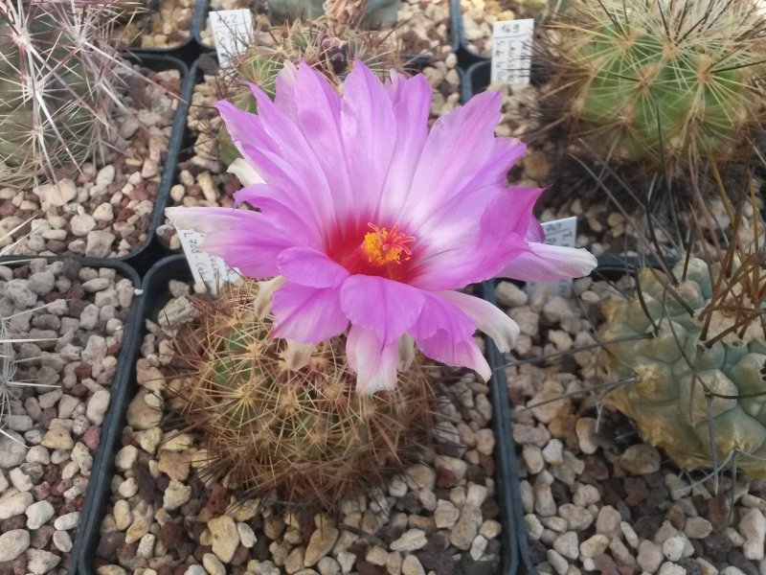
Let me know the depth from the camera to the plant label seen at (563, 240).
11.7 inches
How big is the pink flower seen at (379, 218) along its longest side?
2.6 inches
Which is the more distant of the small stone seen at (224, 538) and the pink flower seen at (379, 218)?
the small stone
